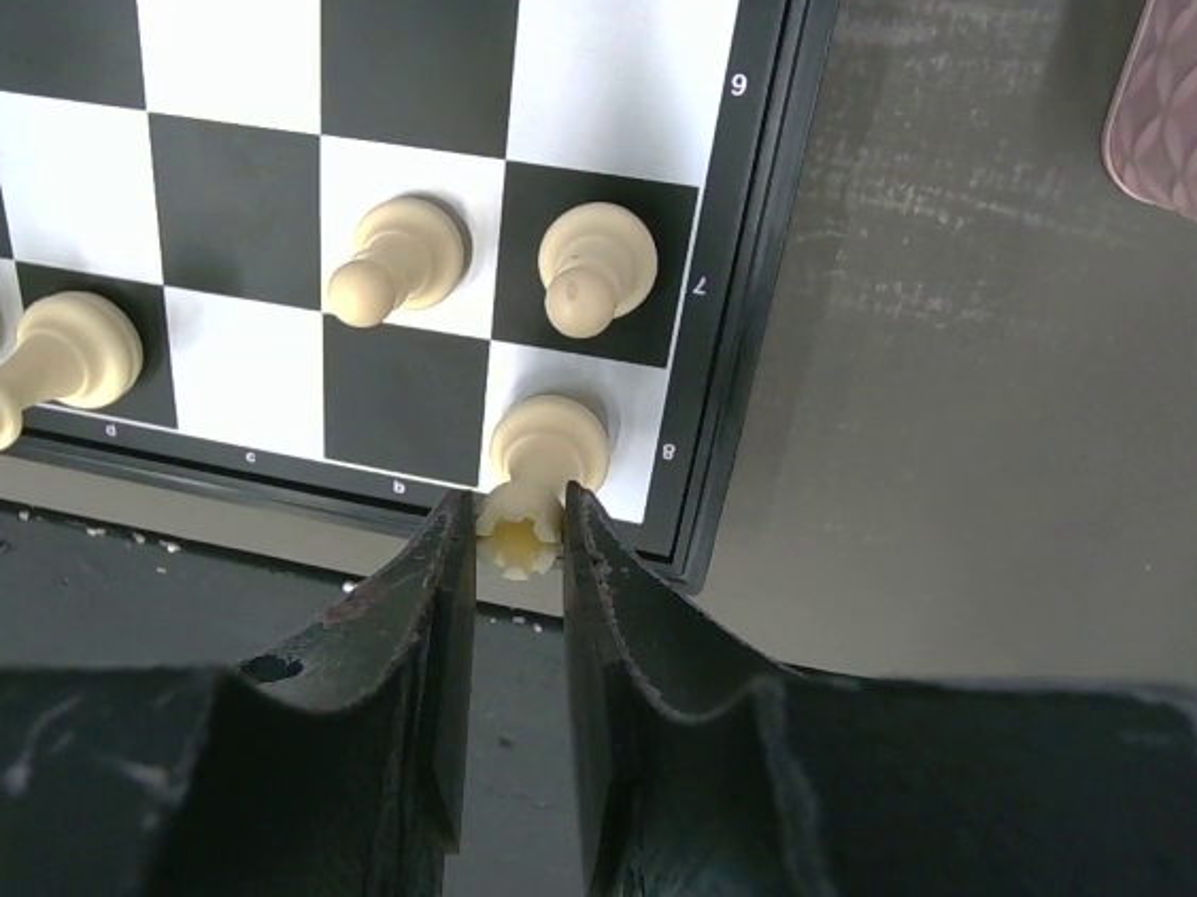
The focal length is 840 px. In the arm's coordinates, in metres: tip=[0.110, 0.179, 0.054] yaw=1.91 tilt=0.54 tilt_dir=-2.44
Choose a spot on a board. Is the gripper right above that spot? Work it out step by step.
Board: at (149, 90)
Spot straight below the gripper: (523, 506)
Offset right in the image ≈ -0.078 m
Offset up in the image ≈ 0.069 m
Image right, in the arm's axes = (cos(yaw), sin(yaw)) = (cos(1.91), sin(1.91)) = (-0.333, 0.943)
Image up, in the arm's axes = (-sin(yaw), cos(yaw)) = (-0.943, -0.333)
Move = offset right * image right + offset up * image up = -0.078 * (-0.333, 0.943) + 0.069 * (-0.943, -0.333) = (-0.039, -0.097) m
Goal = tip + move = (0.110, 0.179) + (-0.039, -0.097) = (0.071, 0.082) m
Length of the move = sqrt((-0.039)^2 + (-0.097)^2) = 0.105 m
Lined up (within 0.02 m)? 0.105 >= 0.02, so no
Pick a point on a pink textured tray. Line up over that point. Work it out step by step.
Pink textured tray: at (1166, 126)
Spot straight below the gripper: (523, 506)
Offset right in the image ≈ 0.099 m
Offset up in the image ≈ 0.066 m
Image right, in the arm's axes = (cos(yaw), sin(yaw)) = (cos(1.91), sin(1.91)) = (-0.333, 0.943)
Image up, in the arm's axes = (-sin(yaw), cos(yaw)) = (-0.943, -0.333)
Move = offset right * image right + offset up * image up = 0.099 * (-0.333, 0.943) + 0.066 * (-0.943, -0.333) = (-0.095, 0.071) m
Goal = tip + move = (0.110, 0.179) + (-0.095, 0.071) = (0.015, 0.250) m
Length of the move = sqrt((-0.095)^2 + 0.071^2) = 0.119 m
Lined up before moving (within 0.02 m)? 0.119 >= 0.02, so no
